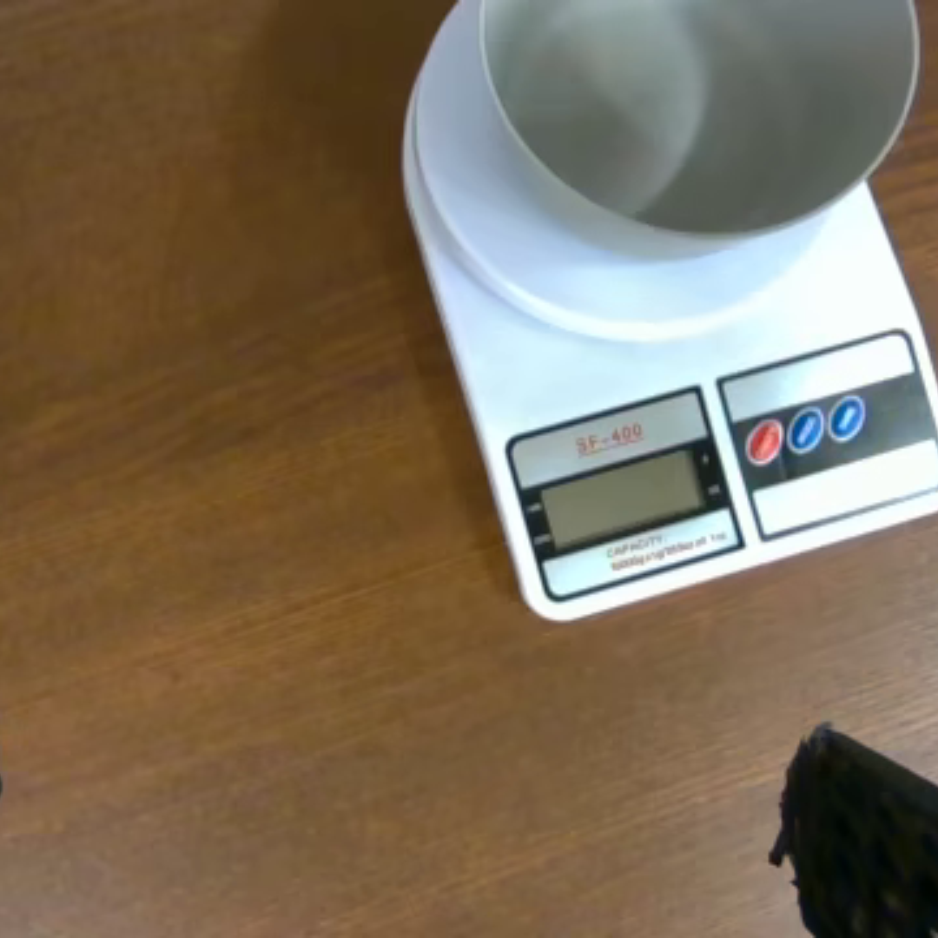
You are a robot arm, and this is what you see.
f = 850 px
To shift the view from the blue MODE button @ [848, 420] toward the display, should the camera pan right or left?
left
A horizontal scan of the image sees the display before the blue MODE button @ [848, 420]. At which edge, right or left, does the scan finish?
right
Of left or right, which half of the picture lacks the part of the scale @ [702, 392]?
left
